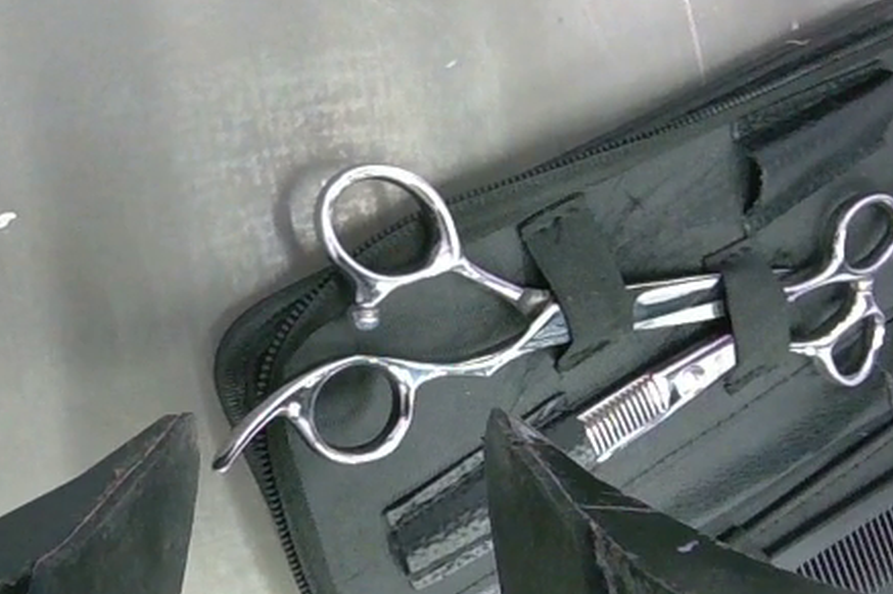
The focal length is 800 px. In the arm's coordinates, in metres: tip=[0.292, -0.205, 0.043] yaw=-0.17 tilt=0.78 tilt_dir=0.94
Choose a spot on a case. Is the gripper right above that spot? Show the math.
Case: at (834, 482)
Where the gripper would land: (296, 404)
Offset right in the image: about 0.171 m
Offset up in the image: about -0.043 m
Image right, in the arm's axes = (cos(yaw), sin(yaw)) = (cos(-0.17), sin(-0.17)) = (0.986, -0.169)
Image up, in the arm's axes = (-sin(yaw), cos(yaw)) = (0.169, 0.986)
Move = offset right * image right + offset up * image up = 0.171 * (0.986, -0.169) + (-0.043) * (0.169, 0.986) = (0.161, -0.071) m
New position = tip + move = (0.292, -0.205) + (0.161, -0.071) = (0.453, -0.276) m
Length of the move = sqrt(0.161^2 + (-0.071)^2) = 0.176 m
Lined up (within 0.02 m)? 0.176 >= 0.02, so no
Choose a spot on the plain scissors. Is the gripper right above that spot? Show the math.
Plain scissors: at (656, 301)
Where the gripper would land: (296, 404)
Offset right in the image: about 0.093 m
Offset up in the image: about 0.017 m
Image right, in the arm's axes = (cos(yaw), sin(yaw)) = (cos(-0.17), sin(-0.17)) = (0.986, -0.169)
Image up, in the arm's axes = (-sin(yaw), cos(yaw)) = (0.169, 0.986)
Move = offset right * image right + offset up * image up = 0.093 * (0.986, -0.169) + 0.017 * (0.169, 0.986) = (0.095, 0.001) m
New position = tip + move = (0.292, -0.205) + (0.095, 0.001) = (0.387, -0.204) m
Length of the move = sqrt(0.095^2 + 0.001^2) = 0.095 m
Lined up (within 0.02 m)? 0.095 >= 0.02, so no
